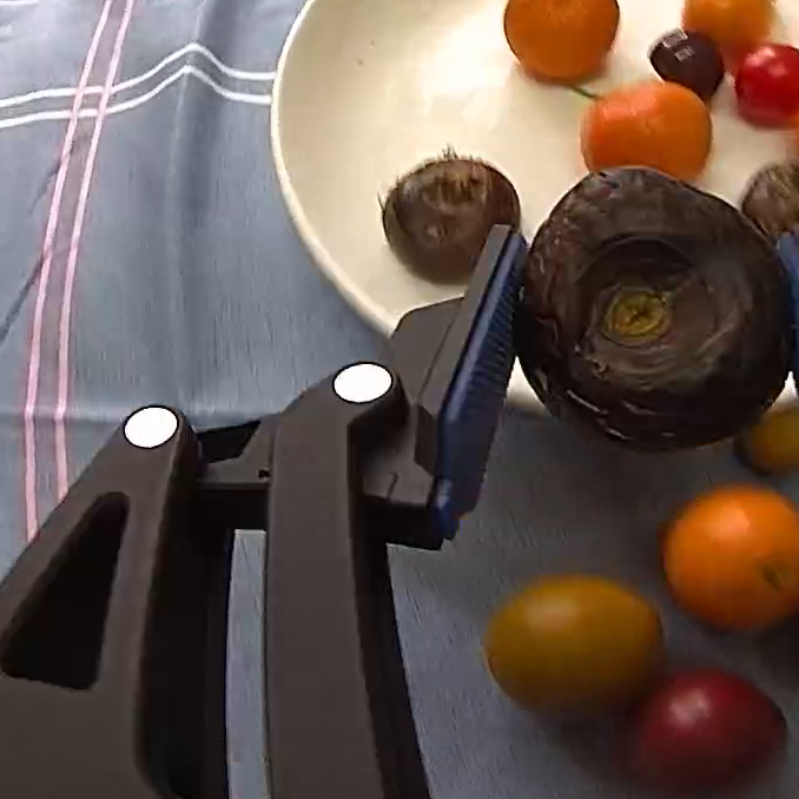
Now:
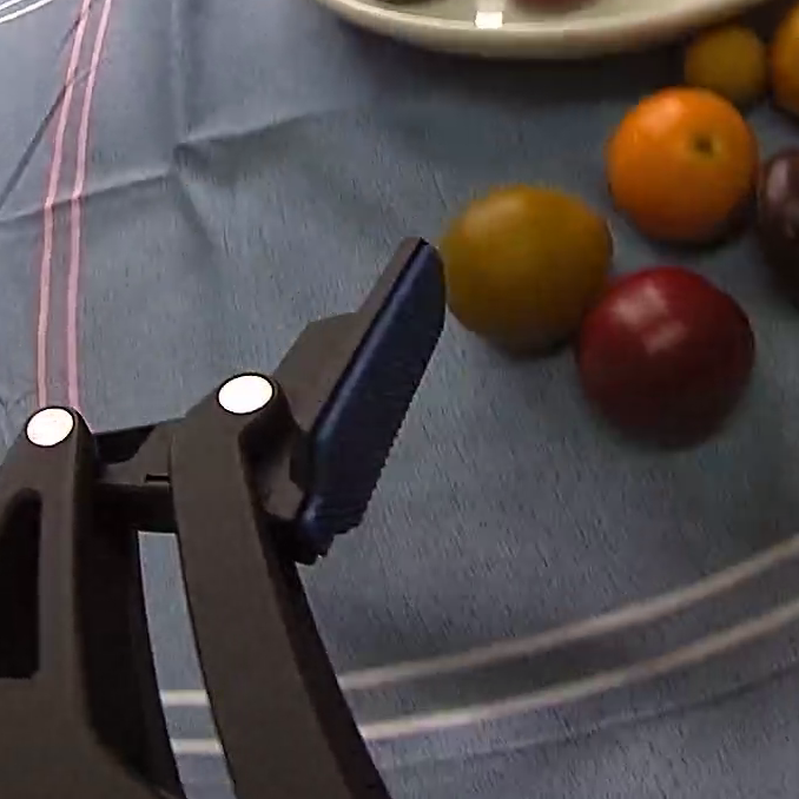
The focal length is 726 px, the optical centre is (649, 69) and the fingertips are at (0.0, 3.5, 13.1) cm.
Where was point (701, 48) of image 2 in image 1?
[769, 418]
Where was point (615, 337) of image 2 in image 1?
[666, 740]
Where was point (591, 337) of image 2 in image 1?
[637, 731]
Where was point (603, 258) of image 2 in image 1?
[654, 652]
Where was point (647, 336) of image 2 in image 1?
[697, 742]
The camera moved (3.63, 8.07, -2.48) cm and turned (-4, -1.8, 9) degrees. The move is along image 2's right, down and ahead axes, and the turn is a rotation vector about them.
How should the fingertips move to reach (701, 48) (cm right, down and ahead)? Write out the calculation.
Match in image 1: (769, 418)
Lens distortion: too large to triangulate
Estimated depth ~ 20.8 cm
Right of the camera = (x - centre x) * depth / focal length = (701 - 649) * 20.8 / 726 = 1.5 cm
Down from the camera = (y - centre y) * depth / focal length = (48 - 69) * 20.8 / 726 = -0.6 cm
From the fingertips = (right, down, depth) - fingertips = (1.5, -0.6, 20.8) - (0.0, 3.5, 13.1) = (1.5, -4.1, 7.7) cm
Between the fingers? no
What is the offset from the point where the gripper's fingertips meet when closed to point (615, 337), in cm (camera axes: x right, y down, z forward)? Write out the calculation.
Match in image 1: (666, 740)
Lens distortion: too large to triangulate
Estimated depth ~ 14.0 cm
Right of the camera ~ -0.7 cm
Down from the camera ~ 5.4 cm
From the fingertips = (right, down, depth) - fingertips = (-0.7, 5.4, 14.0) - (0.0, 3.5, 13.1) = (-0.7, 1.9, 0.9) cm
Between the fingers? no
